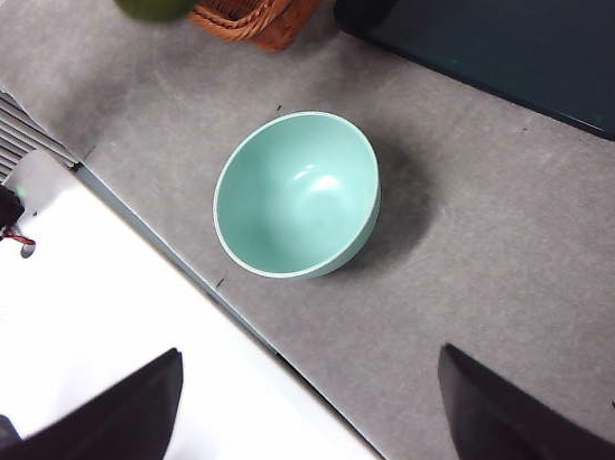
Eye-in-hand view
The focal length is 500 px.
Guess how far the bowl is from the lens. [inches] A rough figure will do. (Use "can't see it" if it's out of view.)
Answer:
15 in
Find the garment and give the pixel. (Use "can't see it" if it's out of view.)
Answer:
can't see it
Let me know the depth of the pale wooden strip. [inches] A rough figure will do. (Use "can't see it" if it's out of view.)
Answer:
can't see it
